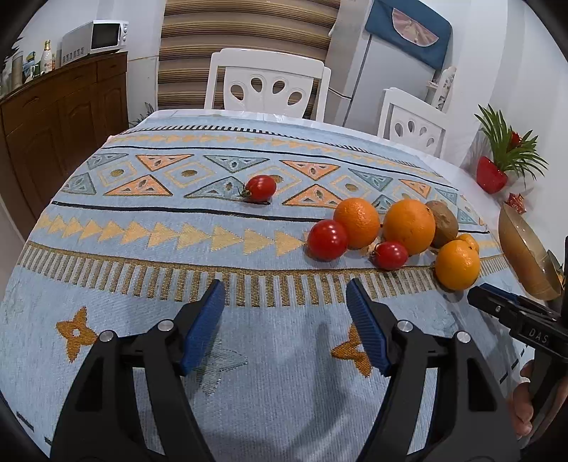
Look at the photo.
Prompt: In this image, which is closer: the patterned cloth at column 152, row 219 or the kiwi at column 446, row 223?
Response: The patterned cloth is closer to the camera.

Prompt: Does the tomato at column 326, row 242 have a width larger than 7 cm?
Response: No.

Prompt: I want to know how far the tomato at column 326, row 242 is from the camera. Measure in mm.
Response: It's 165 mm away.

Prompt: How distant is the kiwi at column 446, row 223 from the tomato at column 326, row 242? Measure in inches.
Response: Approximately 6.4 in.

